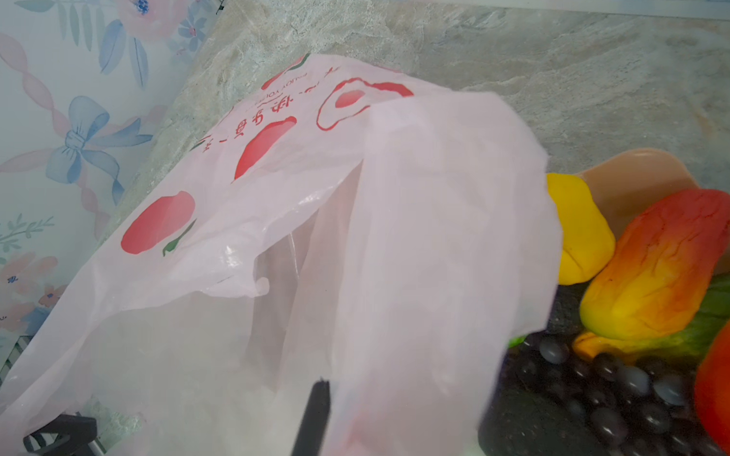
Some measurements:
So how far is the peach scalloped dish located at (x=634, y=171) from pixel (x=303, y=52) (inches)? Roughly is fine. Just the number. 17
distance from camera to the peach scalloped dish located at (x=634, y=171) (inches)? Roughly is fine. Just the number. 11
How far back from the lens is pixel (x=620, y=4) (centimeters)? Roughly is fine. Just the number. 38
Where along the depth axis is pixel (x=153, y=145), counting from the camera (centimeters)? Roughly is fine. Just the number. 55
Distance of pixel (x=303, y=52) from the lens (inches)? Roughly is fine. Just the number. 20
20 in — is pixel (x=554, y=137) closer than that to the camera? yes
